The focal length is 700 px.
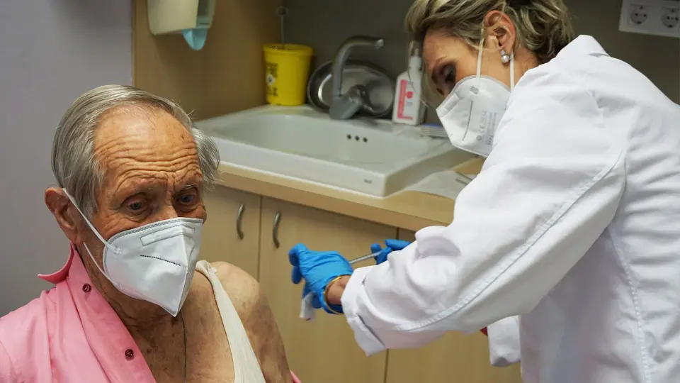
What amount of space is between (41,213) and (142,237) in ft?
3.93

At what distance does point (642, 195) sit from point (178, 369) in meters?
0.85

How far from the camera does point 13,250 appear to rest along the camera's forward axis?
7.09 feet

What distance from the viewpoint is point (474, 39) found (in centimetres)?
133

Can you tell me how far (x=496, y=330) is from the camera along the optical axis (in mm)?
1479

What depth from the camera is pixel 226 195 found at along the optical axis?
2.30 metres

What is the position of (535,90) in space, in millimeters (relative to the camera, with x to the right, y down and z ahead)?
(308, -159, 1107)

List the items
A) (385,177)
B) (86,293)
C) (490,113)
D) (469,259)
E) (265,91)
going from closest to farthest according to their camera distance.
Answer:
(469,259), (86,293), (490,113), (385,177), (265,91)

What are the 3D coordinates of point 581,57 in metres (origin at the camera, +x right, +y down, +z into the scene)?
(0.39, -0.22, 1.13)

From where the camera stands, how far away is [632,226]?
108cm

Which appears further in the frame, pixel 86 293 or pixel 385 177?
pixel 385 177

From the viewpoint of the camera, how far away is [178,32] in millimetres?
2350

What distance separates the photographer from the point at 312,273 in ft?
4.54

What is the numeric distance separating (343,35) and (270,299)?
43.6 inches

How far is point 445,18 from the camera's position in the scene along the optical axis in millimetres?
1342

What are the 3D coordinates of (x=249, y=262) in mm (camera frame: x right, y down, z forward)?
(-299, 234, 2324)

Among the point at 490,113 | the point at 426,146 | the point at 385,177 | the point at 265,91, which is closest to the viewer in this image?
the point at 490,113

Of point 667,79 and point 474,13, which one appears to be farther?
point 667,79

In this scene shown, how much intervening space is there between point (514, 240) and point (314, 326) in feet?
4.34

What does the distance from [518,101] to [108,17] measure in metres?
1.51

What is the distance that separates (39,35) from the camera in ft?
6.73

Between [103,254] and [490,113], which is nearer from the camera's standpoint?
[103,254]

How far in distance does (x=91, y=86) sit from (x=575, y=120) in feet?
5.35
